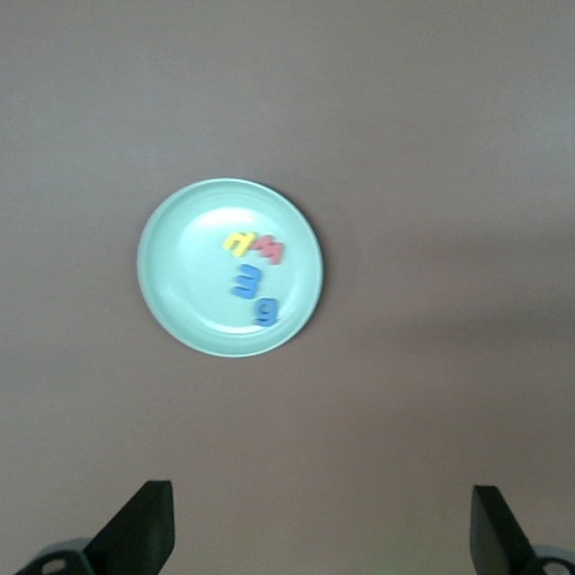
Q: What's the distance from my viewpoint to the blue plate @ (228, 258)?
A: roughly 57.2 centimetres
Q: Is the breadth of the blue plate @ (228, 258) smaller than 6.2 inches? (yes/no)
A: no
